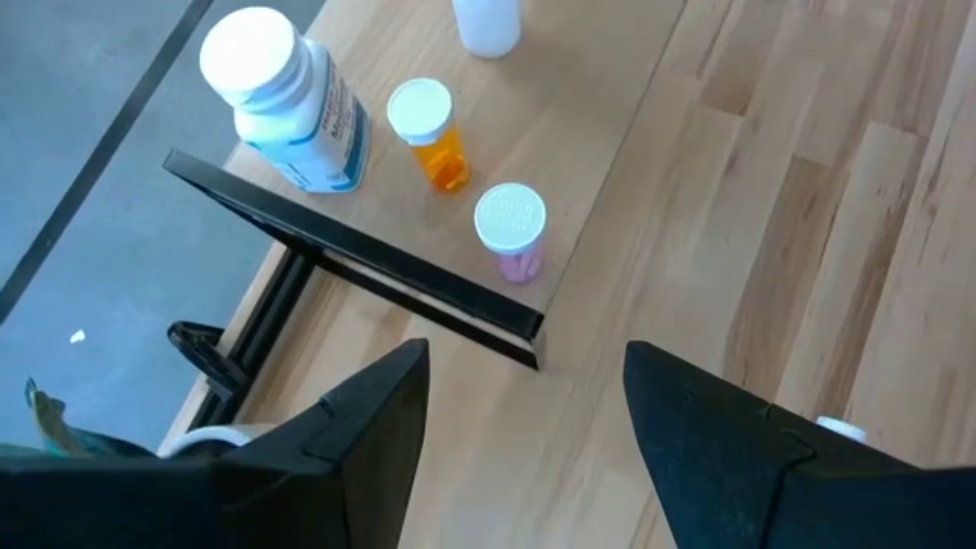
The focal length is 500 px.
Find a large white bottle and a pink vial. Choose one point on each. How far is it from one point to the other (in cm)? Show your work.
Large white bottle: pixel (285, 104), depth ≈ 19.3 cm
Pink vial: pixel (514, 229), depth ≈ 18.4 cm
Difference across the image ≈ 10.2 cm
Depth difference = 19.3 - 18.4 = 0.9 cm
Distance = √(difference across the image² + depth difference²) = √(10.2² + 0.9²) = 10.2 cm
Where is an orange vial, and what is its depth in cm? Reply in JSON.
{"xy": [429, 131], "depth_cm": 19.3}
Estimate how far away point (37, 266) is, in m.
1.434
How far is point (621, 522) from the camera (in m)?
0.342
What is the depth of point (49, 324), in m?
1.383
